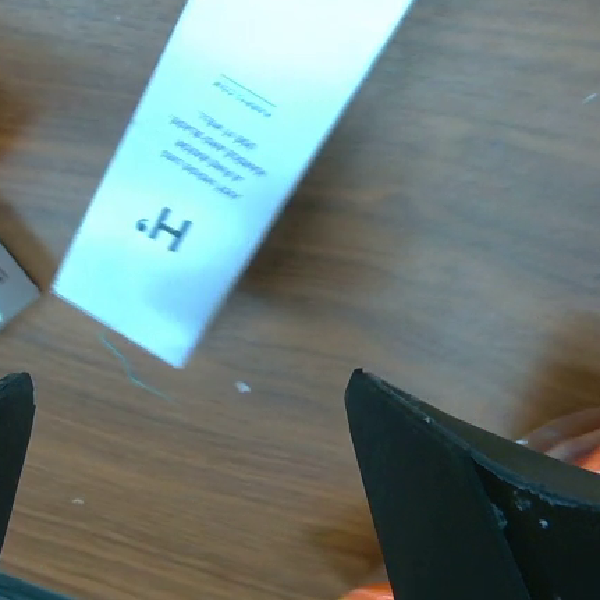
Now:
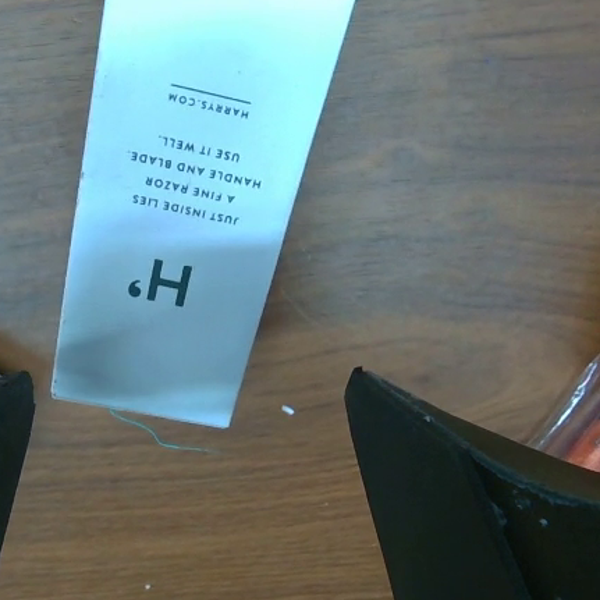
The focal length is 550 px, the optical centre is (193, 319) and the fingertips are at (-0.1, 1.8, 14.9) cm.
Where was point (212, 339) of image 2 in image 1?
[188, 288]
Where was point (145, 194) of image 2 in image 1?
[173, 152]
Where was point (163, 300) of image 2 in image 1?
[161, 242]
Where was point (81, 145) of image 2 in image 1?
[138, 101]
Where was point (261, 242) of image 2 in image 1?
[249, 220]
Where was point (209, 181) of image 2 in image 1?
[225, 158]
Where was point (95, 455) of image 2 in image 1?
[73, 368]
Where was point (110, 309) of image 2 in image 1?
[118, 237]
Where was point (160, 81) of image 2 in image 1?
[213, 69]
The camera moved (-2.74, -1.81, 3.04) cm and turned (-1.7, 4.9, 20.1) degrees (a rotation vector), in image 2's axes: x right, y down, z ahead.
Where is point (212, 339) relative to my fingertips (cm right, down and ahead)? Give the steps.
Match in image 1: (188, 288)
Lens distortion: small
Corrected for the turn = (188, 288) rotated by (1.7, -4.9, -20.1) degrees = (128, 284)
Disparity in x = 128 - 212 = -84 px
Pixels from centre = 128 - 193 = -65 px
Depth = (focal length * move right - pixels from centre * move ahead) / disparity = (550 * (-2.74) - (-65) * 3.04) / (-84) = (-1507 - (-197.6)) / (-84) = -1309.4 / (-84) = 15.6 cm
Right of the camera = (x - centre x) * depth / focal length = (212 - 193) * 15.6 / 550 = 0.5 cm
Down from the camera = (y - centre y) * depth / focal length = (339 - 319) * 15.6 / 550 = 0.6 cm
From the fingertips = (right, down, depth) - fingertips = (0.5, 0.6, 15.6) - (-0.1, 1.8, 14.9) = (0.6, -1.2, 0.7) cm
Is that point where the fingertips would close? maybe
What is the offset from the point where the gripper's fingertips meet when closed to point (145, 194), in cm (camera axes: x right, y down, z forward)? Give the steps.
Match in image 1: (173, 152)
Lens distortion: small
Corrected for the turn = (173, 152) rotated by (1.7, -4.9, -20.1) degrees = (66, 158)
Disparity in x = 66 - 145 = -79 px
Pixels from centre = 66 - 193 = -127 px
Depth = (focal length * move right - pixels from centre * move ahead) / disparity = (550 * (-2.74) - (-127) * 3.04) / (-79) = (-1507 - (-386.08)) / (-79) = -1120.92 / (-79) = 14.2 cm
Right of the camera = (x - centre x) * depth / focal length = (145 - 193) * 14.2 / 550 = -1.2 cm
Down from the camera = (y - centre y) * depth / focal length = (194 - 319) * 14.2 / 550 = -3.2 cm
From the fingertips = (right, down, depth) - fingertips = (-1.2, -3.2, 14.2) - (-0.1, 1.8, 14.9) = (-1.1, -5.0, -0.7) cm
Is that point where the fingertips would close? no
